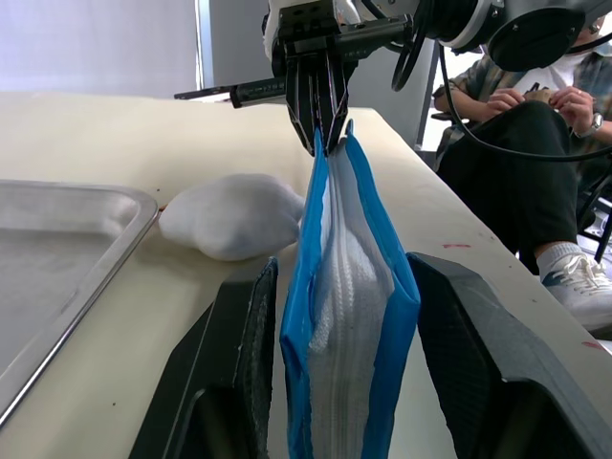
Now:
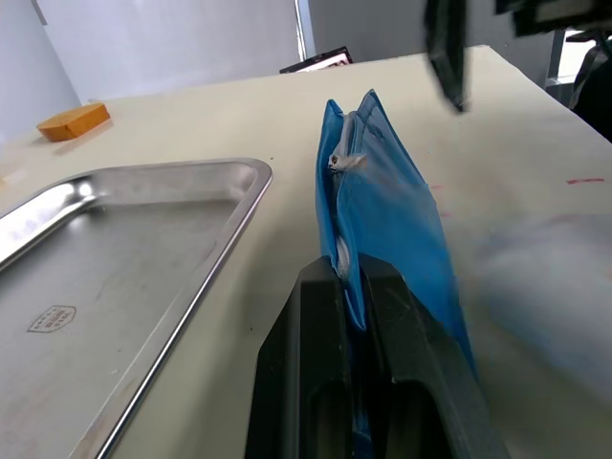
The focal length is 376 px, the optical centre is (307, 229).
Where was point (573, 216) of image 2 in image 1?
hidden
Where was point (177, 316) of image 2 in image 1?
[8, 392]
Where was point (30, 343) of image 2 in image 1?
out of view
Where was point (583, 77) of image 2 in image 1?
[443, 149]
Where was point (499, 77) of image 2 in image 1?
[384, 140]
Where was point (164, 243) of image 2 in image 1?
[5, 283]
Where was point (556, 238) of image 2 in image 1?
hidden
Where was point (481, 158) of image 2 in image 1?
hidden
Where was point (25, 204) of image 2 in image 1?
out of view
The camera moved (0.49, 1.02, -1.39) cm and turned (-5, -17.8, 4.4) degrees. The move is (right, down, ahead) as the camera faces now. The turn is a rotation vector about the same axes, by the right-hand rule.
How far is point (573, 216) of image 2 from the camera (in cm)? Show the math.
In image 1: hidden, so can't triangulate
Estimated depth ≈ 19.3 cm
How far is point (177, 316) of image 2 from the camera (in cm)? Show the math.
In image 1: (8, 392)
Lens distortion: small
With the camera's turn undone = (8, 392) rotated by (5, 17.8, -4.4) degrees = (180, 346)
Parallax in y = 346 - 316 = 30 px
Pixels from centre = 346 - 229 = 117 px
Depth = (focal length × move down - pixels from centre × move ahead) / parallax = (376 × 1.02 - 117 × (-1.39)) / 30 = (383.52 - (-162.63)) / 30 = 546.15 / 30 = 18.2 cm
